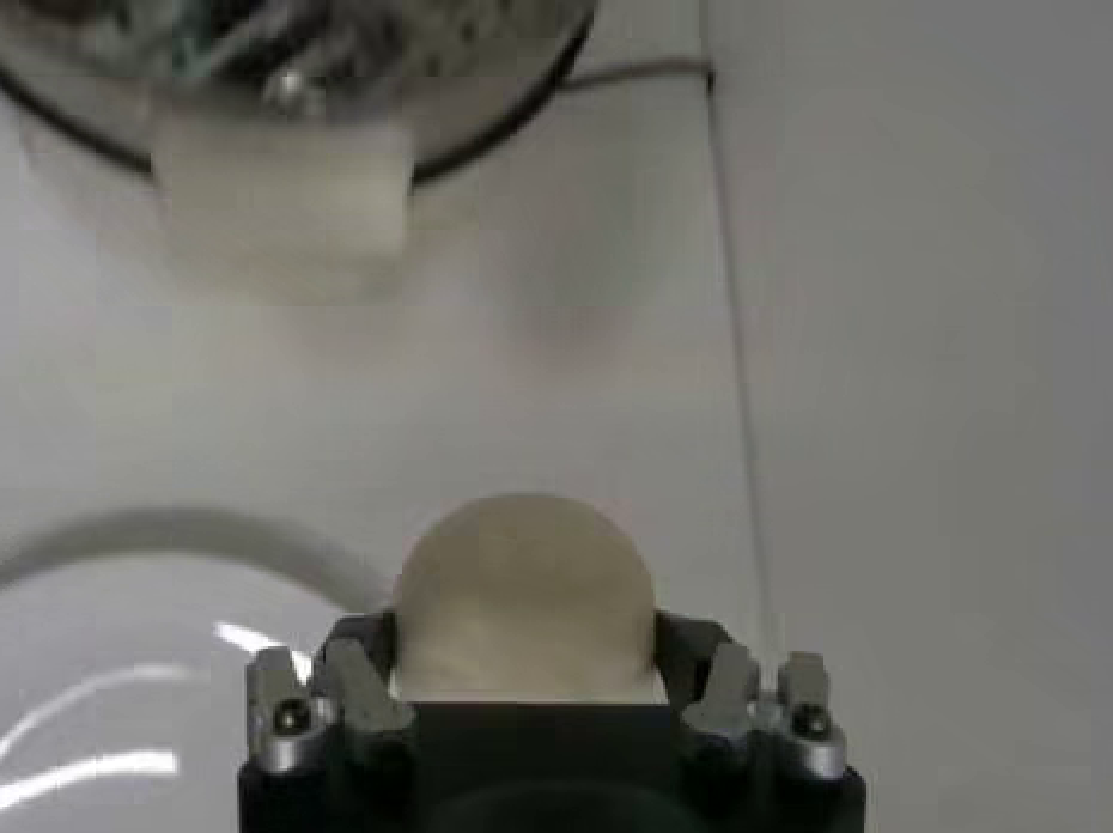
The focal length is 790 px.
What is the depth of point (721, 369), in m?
0.506
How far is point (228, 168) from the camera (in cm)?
24.7
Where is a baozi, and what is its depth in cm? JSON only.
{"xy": [525, 599], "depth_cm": 21.5}
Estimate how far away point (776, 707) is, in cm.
16.4
